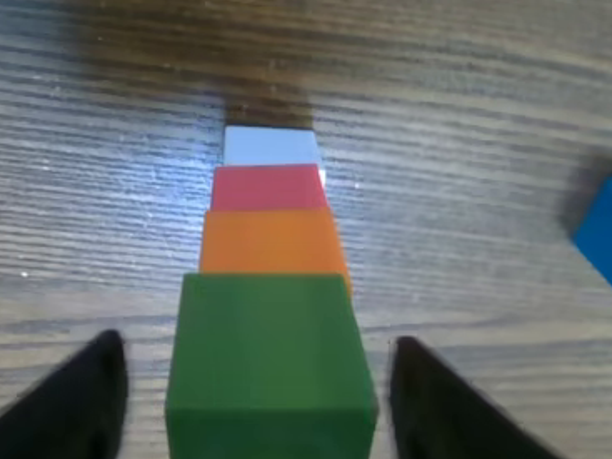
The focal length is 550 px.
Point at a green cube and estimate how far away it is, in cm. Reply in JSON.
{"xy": [274, 406], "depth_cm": 6.5}
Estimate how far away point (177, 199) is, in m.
0.17
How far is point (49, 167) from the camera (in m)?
0.16
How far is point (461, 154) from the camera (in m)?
0.16
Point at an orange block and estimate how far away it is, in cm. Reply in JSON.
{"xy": [254, 241], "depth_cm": 10.2}
